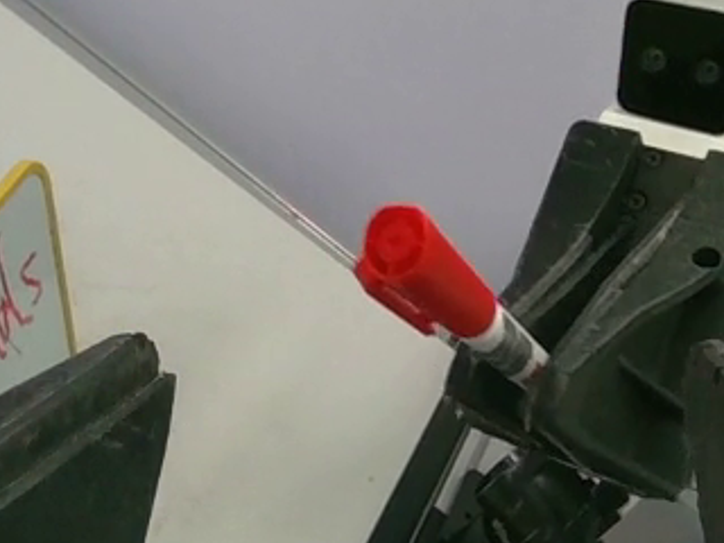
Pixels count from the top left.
Operator: Distance of the spot at x=616, y=464 from the lens? (in cm)
Robot: Around 23.4 cm
Operator: Checking: how far is the spot at x=3, y=64 from my camera right now? (in cm)
Robot: Around 82.4 cm
Operator: Please verify whether the lens is less than 100 cm from the spot at x=365, y=419.
Robot: Yes
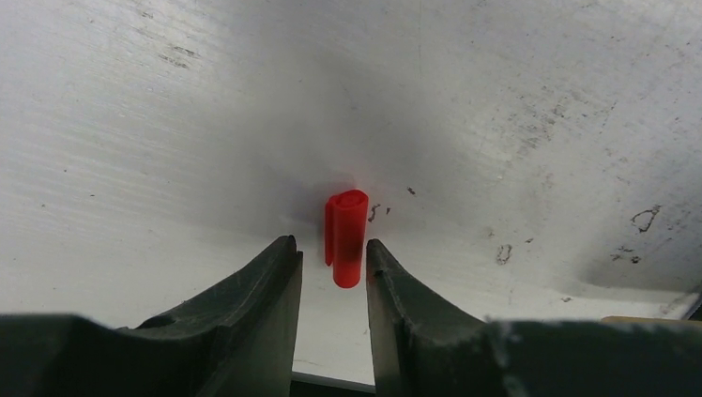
Operator: Distance of the spot at x=212, y=35 from the lens? (in cm)
Robot: Around 11.0 cm
Operator: Checking: how far is the spot at x=234, y=350 from my camera right now? (in cm)
Robot: Around 6.5 cm
Operator: Please verify whether the lens is less than 6 cm from the spot at x=419, y=22.
Robot: No
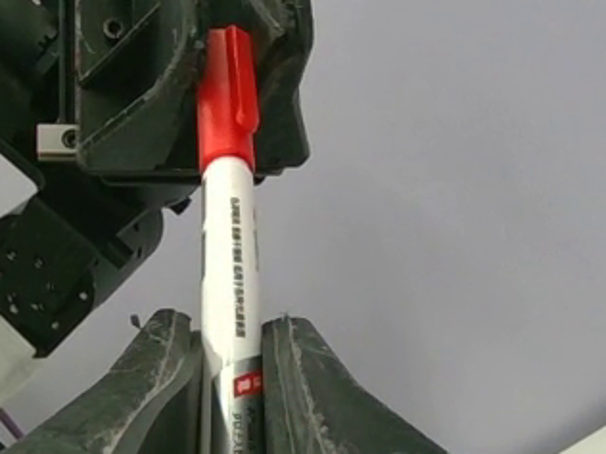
Operator: Distance of the spot at x=313, y=54 from the lens? (in cm)
Robot: Around 66.9 cm
Operator: Checking: how far is the spot at x=167, y=431 from my camera right now? (in cm)
Robot: Around 9.1 cm
Operator: Please verify whether the lens is less than 100 cm from the spot at x=578, y=297.
Robot: Yes
